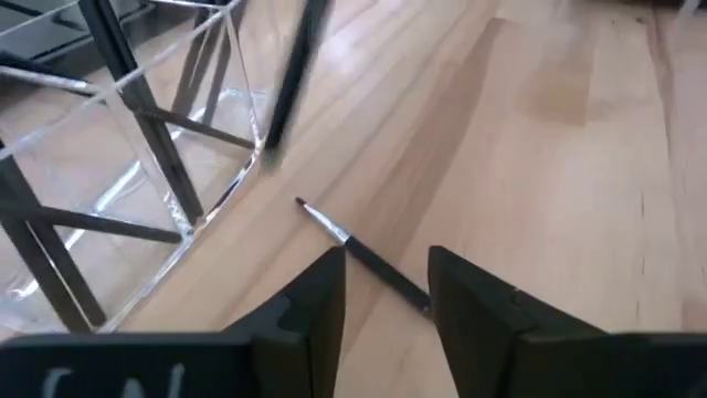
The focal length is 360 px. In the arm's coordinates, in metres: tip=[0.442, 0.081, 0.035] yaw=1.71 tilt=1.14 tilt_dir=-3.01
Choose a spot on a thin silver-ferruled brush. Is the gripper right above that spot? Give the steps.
Thin silver-ferruled brush: at (359, 254)
Spot straight below the gripper: (380, 328)
Offset right in the image: about -0.008 m
Offset up in the image: about 0.032 m
Image right, in the arm's axes = (cos(yaw), sin(yaw)) = (cos(1.71), sin(1.71)) = (-0.139, 0.990)
Image up, in the arm's axes = (-sin(yaw), cos(yaw)) = (-0.990, -0.139)
Move = offset right * image right + offset up * image up = -0.008 * (-0.139, 0.990) + 0.032 * (-0.990, -0.139) = (-0.031, -0.012) m
Target = tip + move = (0.442, 0.081) + (-0.031, -0.012) = (0.411, 0.069) m
Length of the move = sqrt((-0.031)^2 + (-0.012)^2) = 0.033 m
Lined up (within 0.02 m)? 0.033 >= 0.02, so no
